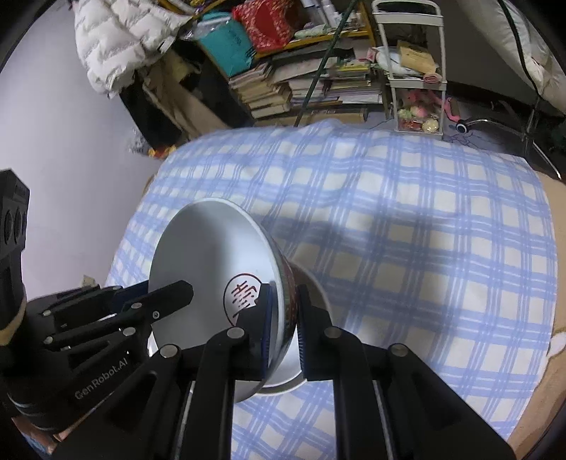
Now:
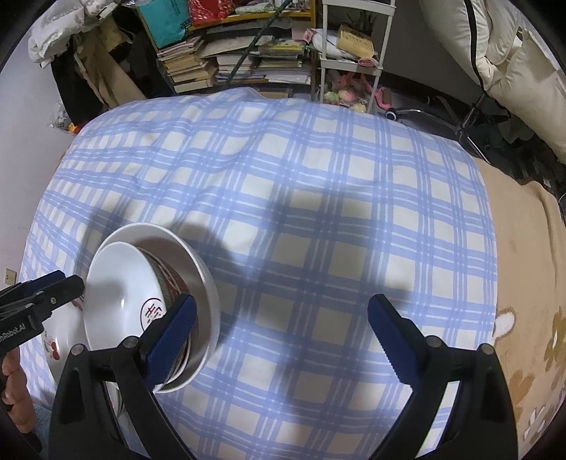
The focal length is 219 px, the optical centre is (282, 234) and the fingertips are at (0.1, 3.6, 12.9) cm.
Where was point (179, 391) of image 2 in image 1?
[277, 396]
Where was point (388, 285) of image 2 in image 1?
[465, 308]
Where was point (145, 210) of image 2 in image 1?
[255, 239]
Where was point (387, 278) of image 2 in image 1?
[464, 302]
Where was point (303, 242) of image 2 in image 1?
[399, 271]
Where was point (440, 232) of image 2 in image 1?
[509, 258]
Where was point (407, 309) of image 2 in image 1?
[478, 329]
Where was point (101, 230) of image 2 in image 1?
[207, 251]
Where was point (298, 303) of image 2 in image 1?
[393, 323]
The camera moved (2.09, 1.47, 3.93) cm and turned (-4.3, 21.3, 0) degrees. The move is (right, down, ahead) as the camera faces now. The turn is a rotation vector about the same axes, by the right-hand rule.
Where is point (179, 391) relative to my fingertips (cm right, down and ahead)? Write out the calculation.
Match in image 1: (277, 396)
Lens distortion: too large to triangulate
Depth by eye ≈ 15.7 cm
Right of the camera ≈ -10.2 cm
Down from the camera ≈ 15.6 cm
Offset = (right, down, depth) − fingertips = (-10.2, 15.6, 15.7) − (0.1, 3.6, 12.9) = (-10.3, 12.0, 2.8) cm
If I closed now, would that point be between the fingertips? no
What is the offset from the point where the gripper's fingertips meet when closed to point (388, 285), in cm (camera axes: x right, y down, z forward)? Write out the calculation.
Match in image 1: (465, 308)
Lens distortion: too large to triangulate
Depth by eye ≈ 16.8 cm
Right of the camera ≈ 9.0 cm
Down from the camera ≈ 4.4 cm
Offset = (right, down, depth) − fingertips = (9.0, 4.4, 16.8) − (0.1, 3.6, 12.9) = (8.9, 0.8, 3.9) cm
If I closed now, would that point be between the fingertips? no
